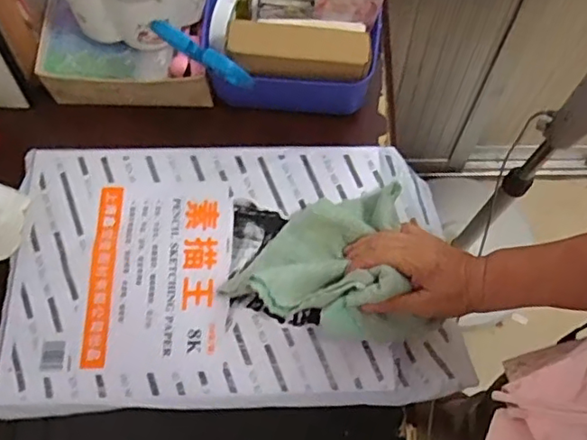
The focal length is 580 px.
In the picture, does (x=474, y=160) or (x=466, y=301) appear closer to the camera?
(x=466, y=301)

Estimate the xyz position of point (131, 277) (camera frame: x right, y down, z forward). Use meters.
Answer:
(-0.161, 0.057, 0.598)

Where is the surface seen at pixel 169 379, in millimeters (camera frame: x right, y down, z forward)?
(-115, 149, 561)

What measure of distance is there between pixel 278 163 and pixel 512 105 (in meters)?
0.766

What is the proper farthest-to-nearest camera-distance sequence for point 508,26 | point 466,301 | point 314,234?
point 508,26 → point 314,234 → point 466,301

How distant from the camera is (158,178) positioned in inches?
25.01

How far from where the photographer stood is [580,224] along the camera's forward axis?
4.967 ft

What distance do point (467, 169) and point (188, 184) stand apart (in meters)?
0.931

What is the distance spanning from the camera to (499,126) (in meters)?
1.269

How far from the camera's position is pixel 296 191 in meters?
0.630

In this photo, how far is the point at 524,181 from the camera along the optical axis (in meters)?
0.939

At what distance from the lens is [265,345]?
570mm

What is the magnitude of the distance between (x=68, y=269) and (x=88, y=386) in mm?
118

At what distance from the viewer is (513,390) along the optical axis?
332 millimetres

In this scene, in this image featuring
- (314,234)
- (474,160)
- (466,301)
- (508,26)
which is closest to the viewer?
(466,301)

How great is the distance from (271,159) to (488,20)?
0.595 m

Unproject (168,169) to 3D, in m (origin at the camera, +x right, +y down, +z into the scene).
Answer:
(-0.133, -0.055, 0.638)

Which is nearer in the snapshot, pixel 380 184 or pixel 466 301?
pixel 466 301

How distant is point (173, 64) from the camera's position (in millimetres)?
643

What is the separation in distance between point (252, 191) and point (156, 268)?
12.5cm

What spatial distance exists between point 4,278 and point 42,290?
0.124 feet

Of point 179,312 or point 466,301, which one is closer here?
point 466,301

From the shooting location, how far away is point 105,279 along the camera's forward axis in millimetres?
597
